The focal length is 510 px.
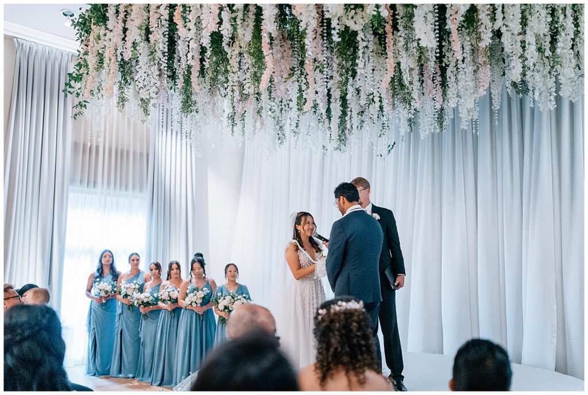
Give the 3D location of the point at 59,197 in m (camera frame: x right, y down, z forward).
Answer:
(-2.98, 0.00, 6.45)

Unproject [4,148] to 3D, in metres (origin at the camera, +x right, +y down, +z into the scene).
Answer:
(-3.44, -0.58, 6.05)

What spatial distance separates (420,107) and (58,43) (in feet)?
16.3

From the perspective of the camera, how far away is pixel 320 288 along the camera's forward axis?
14.5ft

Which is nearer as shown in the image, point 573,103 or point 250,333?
point 250,333

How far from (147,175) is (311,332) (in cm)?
421

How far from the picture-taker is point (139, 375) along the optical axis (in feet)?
18.3

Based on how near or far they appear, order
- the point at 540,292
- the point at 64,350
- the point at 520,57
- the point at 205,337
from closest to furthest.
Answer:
the point at 64,350 < the point at 520,57 < the point at 540,292 < the point at 205,337

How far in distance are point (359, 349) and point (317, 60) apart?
235cm

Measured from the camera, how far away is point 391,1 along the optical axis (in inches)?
109

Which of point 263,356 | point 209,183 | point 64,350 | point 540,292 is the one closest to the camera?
point 263,356

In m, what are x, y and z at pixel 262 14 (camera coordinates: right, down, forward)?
(-0.21, -1.22, 3.40)

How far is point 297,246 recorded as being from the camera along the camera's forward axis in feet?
14.3

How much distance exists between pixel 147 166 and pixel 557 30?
5.68 meters

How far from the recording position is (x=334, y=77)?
386 centimetres

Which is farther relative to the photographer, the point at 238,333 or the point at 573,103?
the point at 573,103

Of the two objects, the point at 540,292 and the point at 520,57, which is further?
the point at 540,292

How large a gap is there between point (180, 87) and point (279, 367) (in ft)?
9.57

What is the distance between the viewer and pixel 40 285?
20.2 ft

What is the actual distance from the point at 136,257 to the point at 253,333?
218 inches

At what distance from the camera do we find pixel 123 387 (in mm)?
5266

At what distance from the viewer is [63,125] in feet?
21.7

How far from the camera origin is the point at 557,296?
15.1ft
